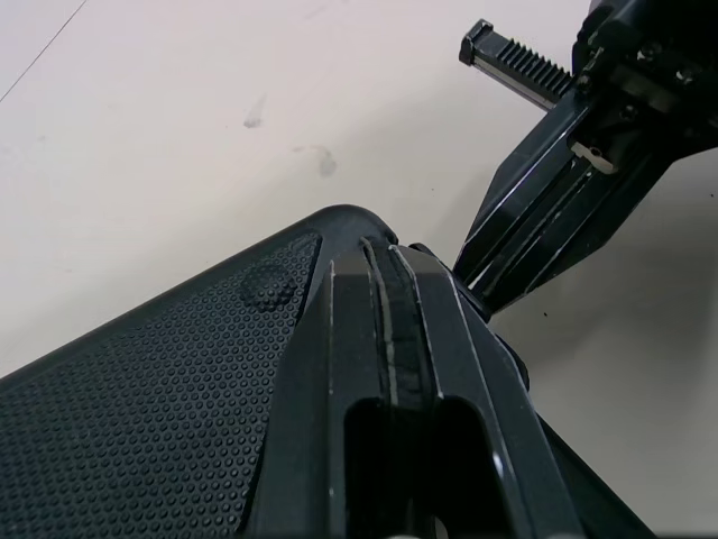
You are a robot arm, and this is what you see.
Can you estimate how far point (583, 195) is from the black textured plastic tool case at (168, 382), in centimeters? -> ~12 centimeters
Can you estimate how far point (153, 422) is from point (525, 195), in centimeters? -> ~11 centimeters
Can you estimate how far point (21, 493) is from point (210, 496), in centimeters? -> ~4 centimeters
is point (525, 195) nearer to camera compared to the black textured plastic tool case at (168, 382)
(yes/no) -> no
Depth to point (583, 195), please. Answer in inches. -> ~5 inches
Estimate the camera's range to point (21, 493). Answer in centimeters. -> ~8 centimeters
